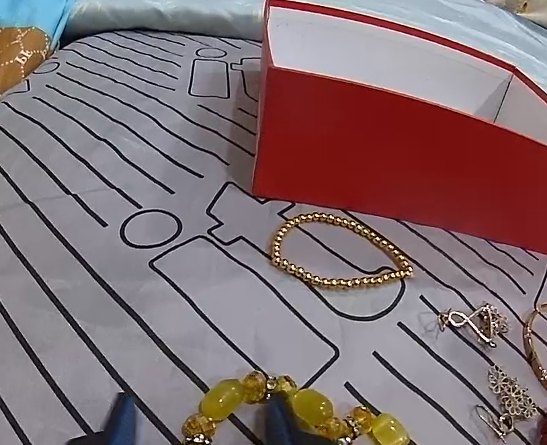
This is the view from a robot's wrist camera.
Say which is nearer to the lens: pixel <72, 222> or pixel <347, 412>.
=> pixel <347, 412>
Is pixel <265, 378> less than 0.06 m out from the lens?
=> no
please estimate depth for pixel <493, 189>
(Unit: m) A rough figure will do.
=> 0.19 m
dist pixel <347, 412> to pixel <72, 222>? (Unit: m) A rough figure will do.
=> 0.14 m
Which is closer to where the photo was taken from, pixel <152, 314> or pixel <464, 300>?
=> pixel <152, 314>
